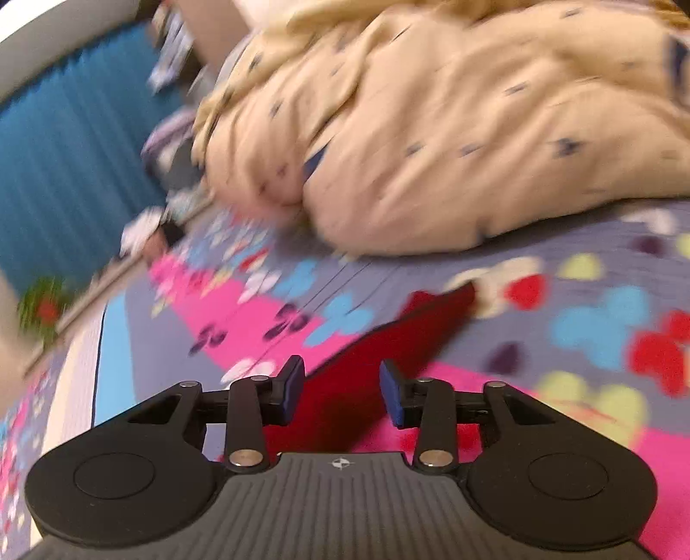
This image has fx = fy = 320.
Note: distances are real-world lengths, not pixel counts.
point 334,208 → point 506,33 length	0.27 m.
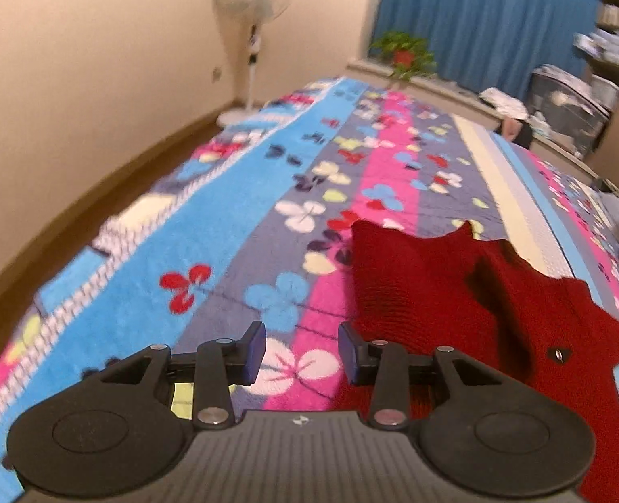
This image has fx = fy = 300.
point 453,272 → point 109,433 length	0.39 m.
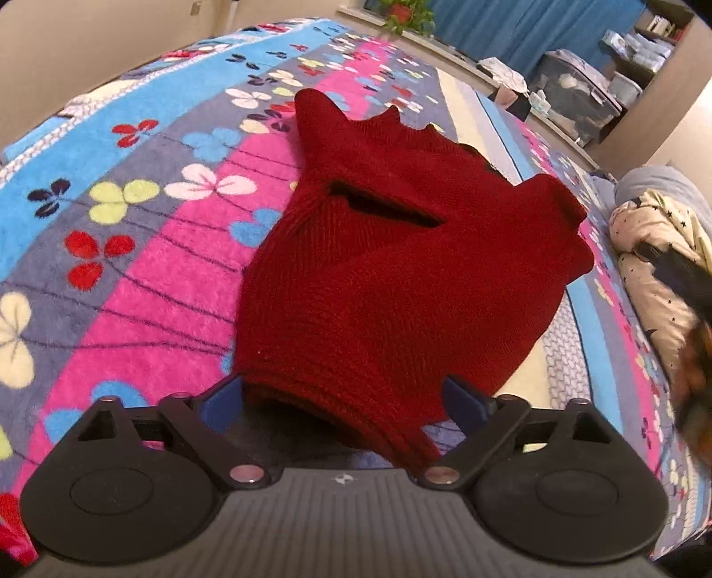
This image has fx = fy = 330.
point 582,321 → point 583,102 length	2.04 m.
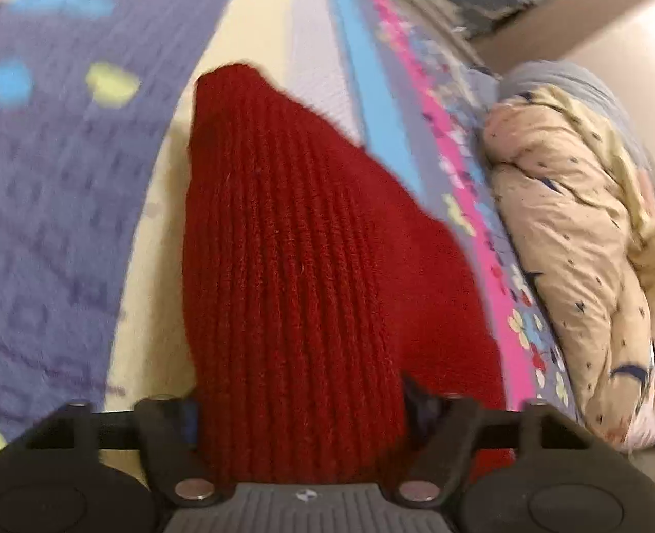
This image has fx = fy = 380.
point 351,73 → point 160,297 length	0.47 m.
